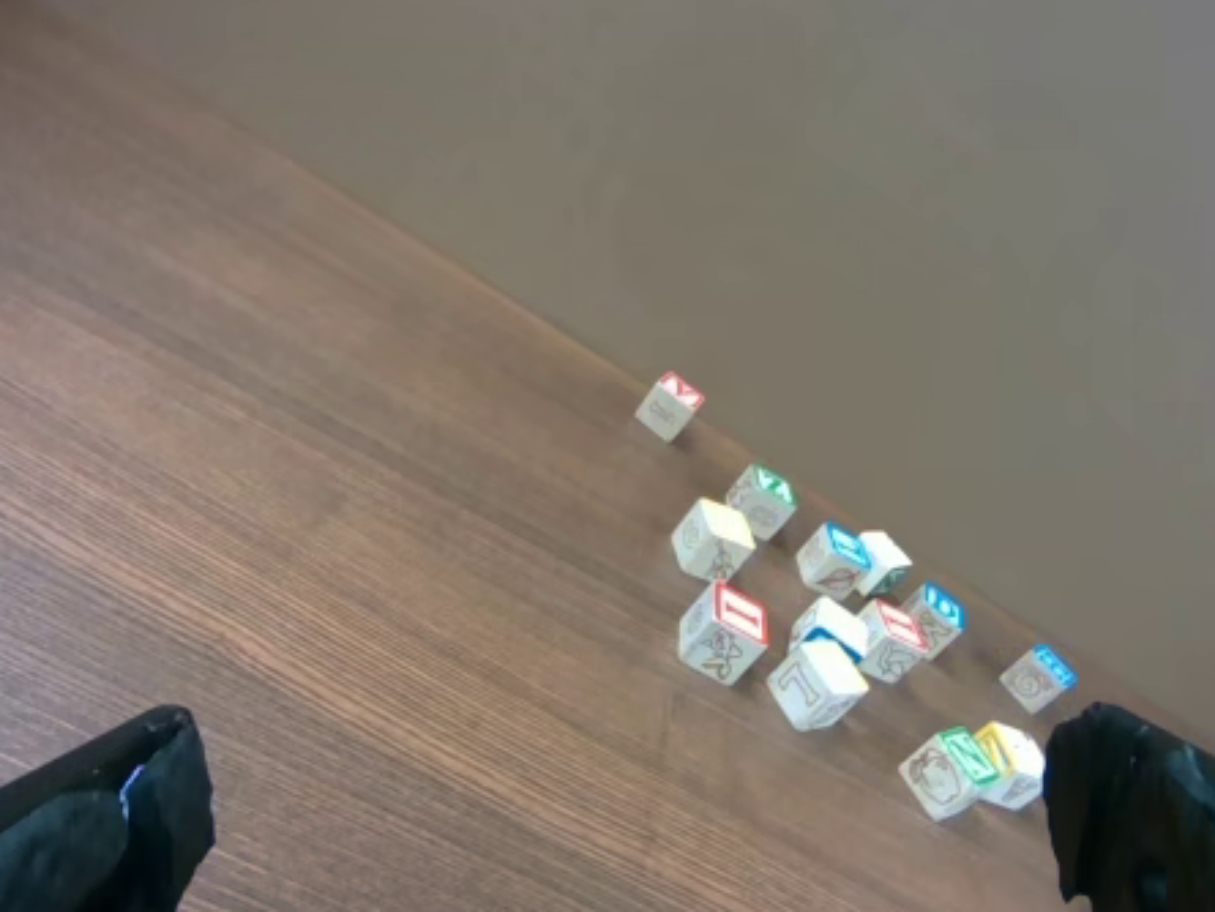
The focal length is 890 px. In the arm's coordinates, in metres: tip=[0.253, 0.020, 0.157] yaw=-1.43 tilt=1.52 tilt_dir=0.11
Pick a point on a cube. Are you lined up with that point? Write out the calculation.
Cube: pixel (724, 626)
Where the gripper would land, going straight down: below the picture
Error right in the picture ≈ 0.134 m
Error up in the picture ≈ 0.242 m
Picture right, in the arm's axes = (cos(yaw), sin(yaw)) = (cos(-1.43), sin(-1.43)) = (0.140, -0.990)
Picture up, in the arm's axes = (-sin(yaw), cos(yaw)) = (0.990, 0.140)
Move = error right × picture right + error up × picture up = 0.134 × (0.140, -0.990) + 0.242 × (0.990, 0.140) = (0.258, -0.099) m
Target = tip + move = (0.253, 0.020) + (0.258, -0.099) = (0.511, -0.079) m
Distance to move = √(0.258² + (-0.099)²) = 0.276 m
Lined up (within 0.02 m)? 0.276 ≥ 0.02, so no
